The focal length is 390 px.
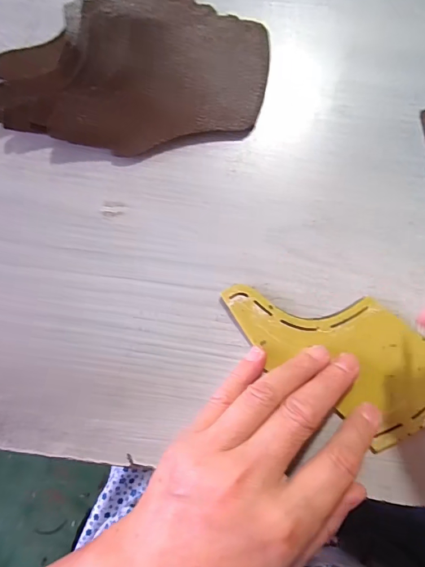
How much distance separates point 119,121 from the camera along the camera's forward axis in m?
0.25

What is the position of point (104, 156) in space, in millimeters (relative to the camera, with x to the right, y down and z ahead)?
(-70, -83, 258)

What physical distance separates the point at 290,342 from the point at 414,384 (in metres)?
0.08

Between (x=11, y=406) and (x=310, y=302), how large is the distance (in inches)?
7.46

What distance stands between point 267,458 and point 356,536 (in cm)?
19.2

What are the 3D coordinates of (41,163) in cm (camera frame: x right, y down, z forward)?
(-11.1, -7.8, 25.7)

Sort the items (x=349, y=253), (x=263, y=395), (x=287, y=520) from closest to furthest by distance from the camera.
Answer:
1. (x=287, y=520)
2. (x=263, y=395)
3. (x=349, y=253)

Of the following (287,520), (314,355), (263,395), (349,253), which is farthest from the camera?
(349,253)

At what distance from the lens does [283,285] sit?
243mm

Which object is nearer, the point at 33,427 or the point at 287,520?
the point at 287,520

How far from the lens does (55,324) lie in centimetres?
24.3

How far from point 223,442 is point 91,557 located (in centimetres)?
9.0

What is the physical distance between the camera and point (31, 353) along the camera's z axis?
0.784 ft

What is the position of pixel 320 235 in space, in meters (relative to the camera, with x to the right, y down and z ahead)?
(0.069, -0.031, 0.249)

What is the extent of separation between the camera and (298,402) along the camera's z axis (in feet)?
0.64

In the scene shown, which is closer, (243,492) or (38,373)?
(243,492)

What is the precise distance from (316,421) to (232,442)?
4.3 cm

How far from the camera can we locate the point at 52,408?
0.23m

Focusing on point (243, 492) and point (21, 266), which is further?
point (21, 266)

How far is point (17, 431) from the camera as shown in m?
0.23

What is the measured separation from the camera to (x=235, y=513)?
16.8 centimetres

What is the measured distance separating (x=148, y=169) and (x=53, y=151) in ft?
0.21

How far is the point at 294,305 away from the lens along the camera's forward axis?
0.784ft
